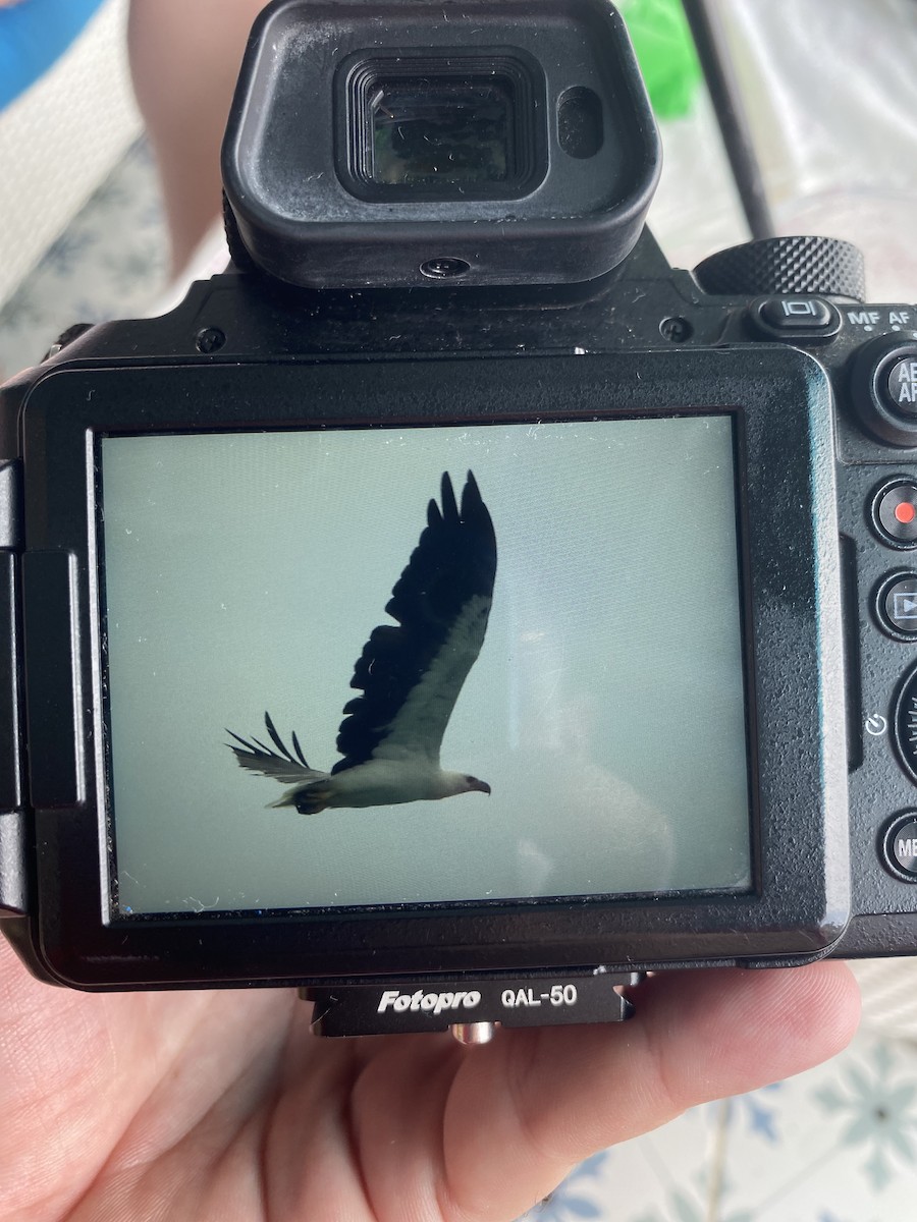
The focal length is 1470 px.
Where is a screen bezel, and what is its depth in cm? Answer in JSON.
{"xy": [471, 930], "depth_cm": 15.1}
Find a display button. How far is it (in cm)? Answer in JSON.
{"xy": [796, 318], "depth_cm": 15.7}
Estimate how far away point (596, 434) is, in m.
0.151
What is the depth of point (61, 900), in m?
0.150
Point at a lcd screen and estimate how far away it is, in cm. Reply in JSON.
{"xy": [461, 658], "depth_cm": 15.0}
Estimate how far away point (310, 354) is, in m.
0.155
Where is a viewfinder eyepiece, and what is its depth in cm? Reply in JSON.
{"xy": [442, 127], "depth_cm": 15.2}
